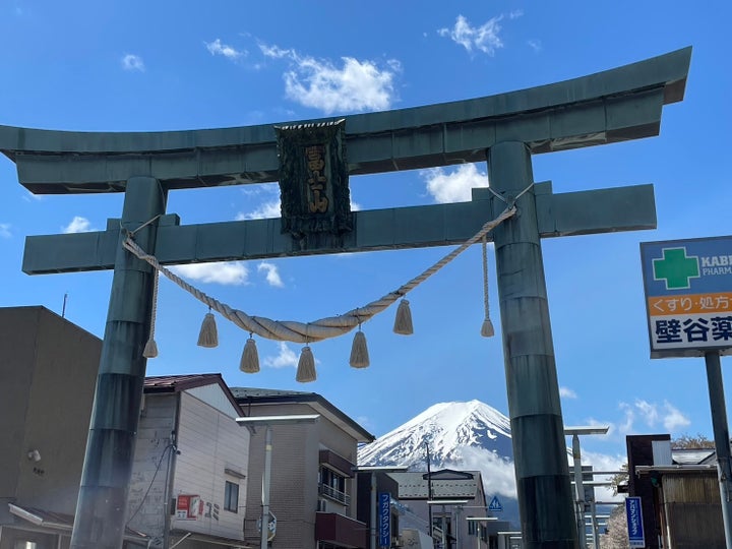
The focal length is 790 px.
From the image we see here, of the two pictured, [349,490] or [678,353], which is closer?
[678,353]

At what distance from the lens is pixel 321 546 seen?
36250mm

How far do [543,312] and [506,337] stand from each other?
0.58 meters

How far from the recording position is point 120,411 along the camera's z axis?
11.1 meters

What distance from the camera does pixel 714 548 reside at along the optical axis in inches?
901

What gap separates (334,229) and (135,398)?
149 inches

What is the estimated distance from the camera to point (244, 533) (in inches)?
1270

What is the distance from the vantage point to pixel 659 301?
11.7m

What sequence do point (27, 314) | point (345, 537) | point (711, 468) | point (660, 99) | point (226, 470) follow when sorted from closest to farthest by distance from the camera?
point (660, 99)
point (27, 314)
point (711, 468)
point (226, 470)
point (345, 537)

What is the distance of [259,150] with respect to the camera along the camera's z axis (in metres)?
12.3

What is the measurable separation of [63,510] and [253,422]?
5.42m

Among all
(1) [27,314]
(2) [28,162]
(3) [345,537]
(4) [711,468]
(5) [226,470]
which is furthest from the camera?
(3) [345,537]

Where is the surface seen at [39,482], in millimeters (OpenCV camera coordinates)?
(-7682, 4887, 18484)

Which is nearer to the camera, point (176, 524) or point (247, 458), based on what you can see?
point (176, 524)

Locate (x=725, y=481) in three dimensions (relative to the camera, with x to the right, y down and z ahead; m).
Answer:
(4.80, 2.76, 10.51)

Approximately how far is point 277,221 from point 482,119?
133 inches

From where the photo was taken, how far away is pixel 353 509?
138 feet

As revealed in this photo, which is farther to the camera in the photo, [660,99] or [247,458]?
[247,458]

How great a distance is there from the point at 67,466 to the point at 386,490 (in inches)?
1226

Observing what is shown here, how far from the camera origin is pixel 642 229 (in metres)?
10.7

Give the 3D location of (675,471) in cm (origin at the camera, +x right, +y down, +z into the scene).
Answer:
(921, 585, 2341)

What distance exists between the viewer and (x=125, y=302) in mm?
11672

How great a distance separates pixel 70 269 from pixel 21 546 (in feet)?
28.6
